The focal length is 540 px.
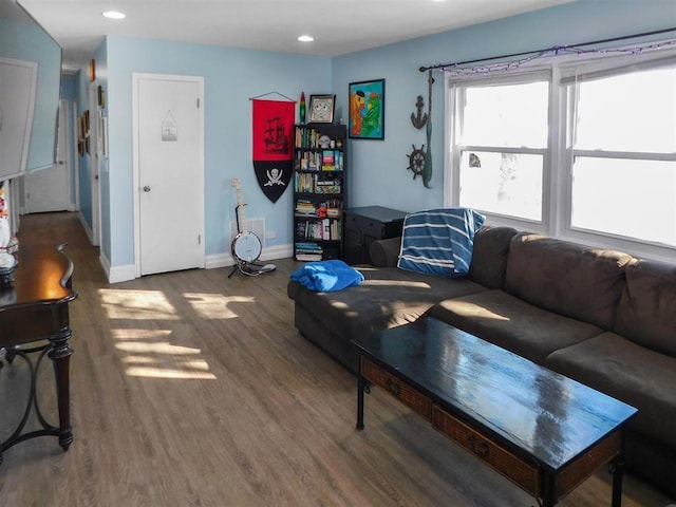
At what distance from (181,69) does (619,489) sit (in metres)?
4.98

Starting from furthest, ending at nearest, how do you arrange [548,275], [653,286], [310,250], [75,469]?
[310,250]
[548,275]
[653,286]
[75,469]

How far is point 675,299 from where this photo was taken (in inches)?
106

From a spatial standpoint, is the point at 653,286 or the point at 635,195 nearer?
the point at 653,286

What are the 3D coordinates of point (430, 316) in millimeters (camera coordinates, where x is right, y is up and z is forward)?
(572, -389, 3371)

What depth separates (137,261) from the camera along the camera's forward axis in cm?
541

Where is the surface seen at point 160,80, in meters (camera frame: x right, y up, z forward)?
(-1.70, 1.65, 5.21)

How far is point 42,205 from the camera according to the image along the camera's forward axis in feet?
31.6

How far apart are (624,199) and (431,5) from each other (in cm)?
185

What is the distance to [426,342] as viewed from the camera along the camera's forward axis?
2.65 m

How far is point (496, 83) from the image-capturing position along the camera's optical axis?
167 inches

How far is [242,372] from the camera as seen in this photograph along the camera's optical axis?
3354 mm

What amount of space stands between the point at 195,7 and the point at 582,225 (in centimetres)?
314

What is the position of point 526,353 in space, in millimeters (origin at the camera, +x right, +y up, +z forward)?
(952, -504, 2752)

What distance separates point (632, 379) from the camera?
232 cm

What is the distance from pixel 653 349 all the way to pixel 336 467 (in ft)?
5.50

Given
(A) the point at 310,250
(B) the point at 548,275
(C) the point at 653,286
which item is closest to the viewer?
(C) the point at 653,286

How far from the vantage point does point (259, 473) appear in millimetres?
2359

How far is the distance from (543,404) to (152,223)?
435 centimetres

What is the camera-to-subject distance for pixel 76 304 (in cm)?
461

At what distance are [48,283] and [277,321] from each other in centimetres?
198

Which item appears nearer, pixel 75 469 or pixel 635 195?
pixel 75 469

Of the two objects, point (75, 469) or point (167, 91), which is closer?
point (75, 469)
